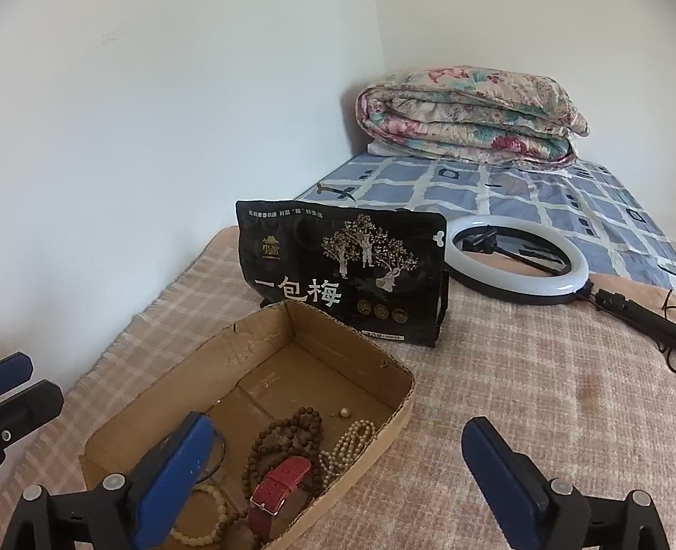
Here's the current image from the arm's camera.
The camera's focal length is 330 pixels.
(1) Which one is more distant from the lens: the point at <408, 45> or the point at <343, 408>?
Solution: Looks like the point at <408, 45>.
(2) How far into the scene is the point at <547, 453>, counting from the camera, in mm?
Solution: Maybe 209 millimeters.
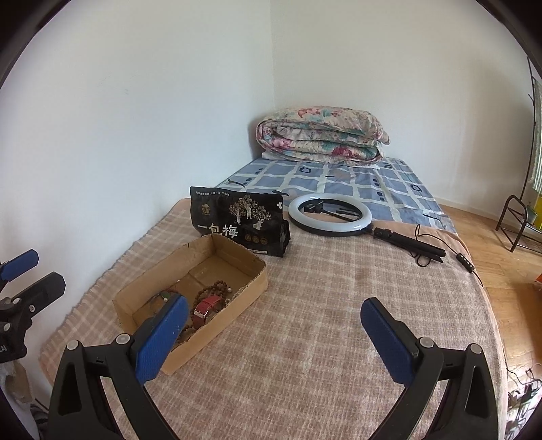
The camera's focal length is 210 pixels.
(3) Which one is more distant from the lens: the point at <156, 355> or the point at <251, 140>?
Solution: Looks like the point at <251, 140>.
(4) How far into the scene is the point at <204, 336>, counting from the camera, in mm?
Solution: Maybe 273 millimeters.
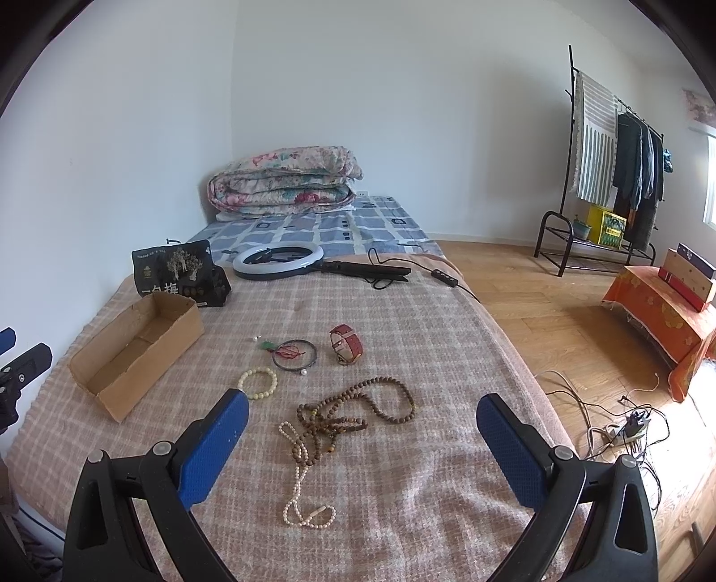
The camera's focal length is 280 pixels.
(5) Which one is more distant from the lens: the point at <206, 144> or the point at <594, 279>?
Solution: Looks like the point at <594, 279>.
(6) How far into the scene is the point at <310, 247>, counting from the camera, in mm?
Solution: Maybe 789 millimeters.
